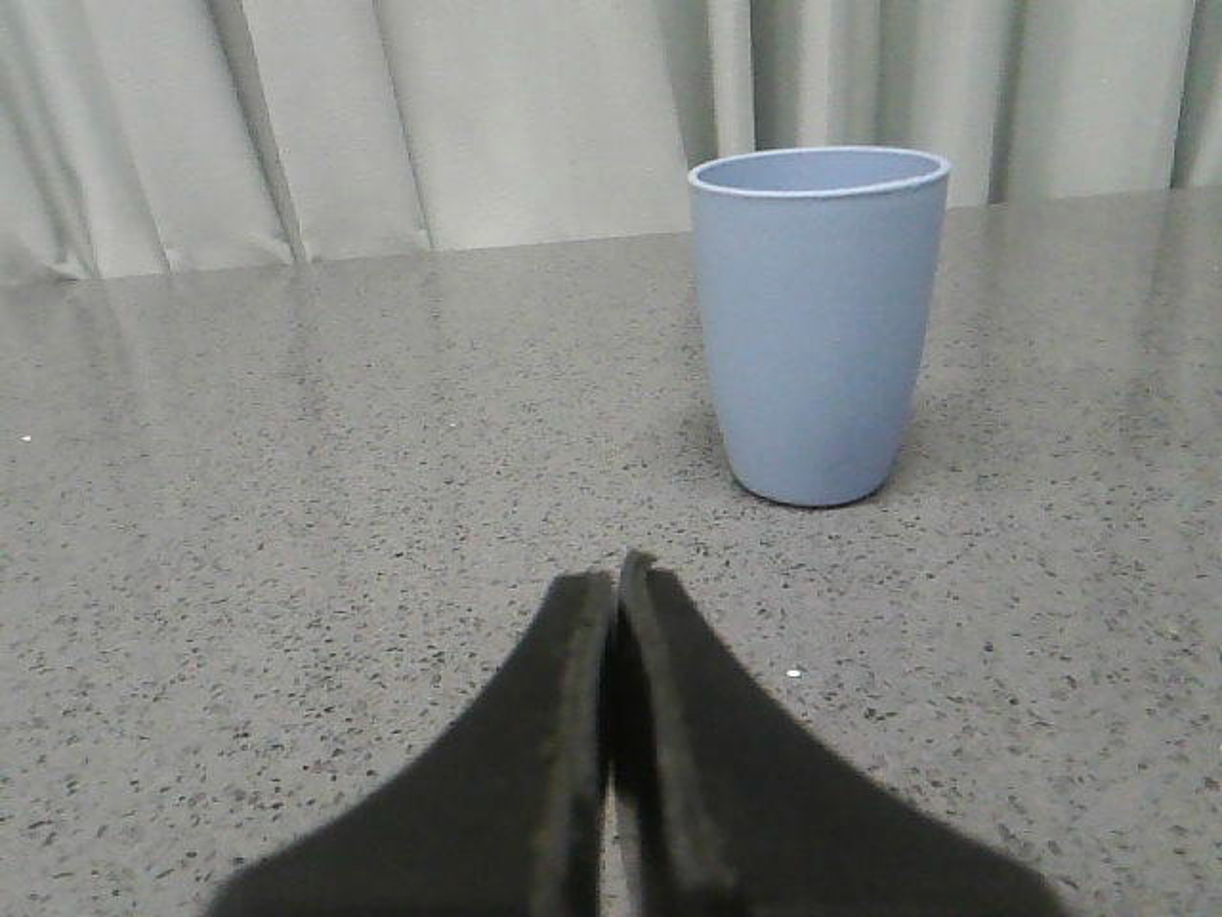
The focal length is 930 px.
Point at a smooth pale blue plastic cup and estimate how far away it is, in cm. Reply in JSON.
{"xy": [816, 239], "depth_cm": 25.6}
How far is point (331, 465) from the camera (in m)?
0.36
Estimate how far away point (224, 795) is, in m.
0.21
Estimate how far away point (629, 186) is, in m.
0.66
